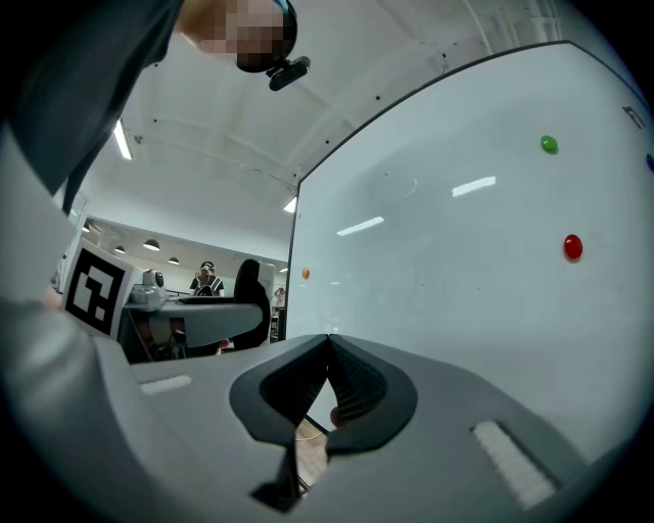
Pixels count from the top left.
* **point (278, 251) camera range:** 4.45 meters.
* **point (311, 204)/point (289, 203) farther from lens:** Point (289, 203).
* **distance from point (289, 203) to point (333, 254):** 2.64 meters.
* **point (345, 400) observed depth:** 0.08 meters.
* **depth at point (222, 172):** 2.70 meters.
